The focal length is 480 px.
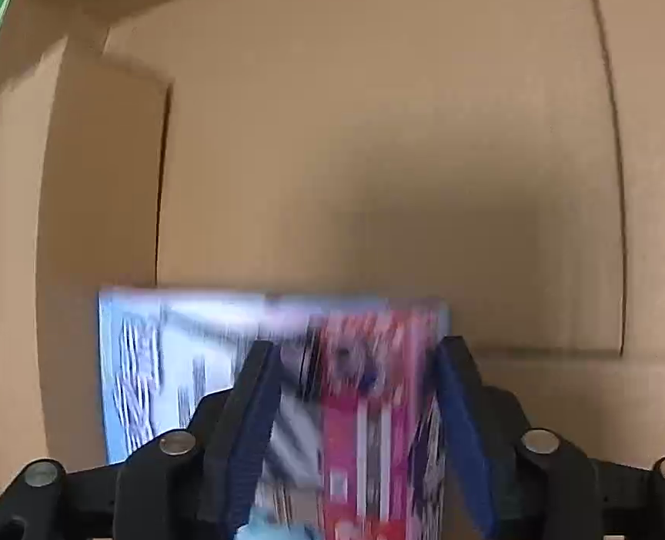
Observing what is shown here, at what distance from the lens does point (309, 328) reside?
11.7 cm

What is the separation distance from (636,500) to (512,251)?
78 millimetres

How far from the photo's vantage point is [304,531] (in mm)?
112

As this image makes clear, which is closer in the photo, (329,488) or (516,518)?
(516,518)

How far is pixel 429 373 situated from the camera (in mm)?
108

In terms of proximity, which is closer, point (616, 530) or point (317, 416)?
point (616, 530)

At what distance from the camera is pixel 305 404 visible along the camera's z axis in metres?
0.115

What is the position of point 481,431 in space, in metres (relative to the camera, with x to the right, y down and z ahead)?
(0.025, 0.029, 0.076)

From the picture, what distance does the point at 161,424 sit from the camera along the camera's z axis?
0.475 feet

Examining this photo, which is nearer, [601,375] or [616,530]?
[616,530]

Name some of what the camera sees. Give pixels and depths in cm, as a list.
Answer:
- blurred game box (353,525): 10.7 cm

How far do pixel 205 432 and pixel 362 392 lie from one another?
4.1 cm

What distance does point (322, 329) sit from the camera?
4.56 inches

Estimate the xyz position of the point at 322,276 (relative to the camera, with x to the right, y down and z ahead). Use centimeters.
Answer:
(-0.3, 0.2, 15.3)

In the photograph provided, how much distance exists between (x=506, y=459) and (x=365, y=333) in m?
0.049

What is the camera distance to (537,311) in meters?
0.120

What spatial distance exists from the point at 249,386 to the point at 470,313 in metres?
0.067

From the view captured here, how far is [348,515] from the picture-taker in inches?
4.22
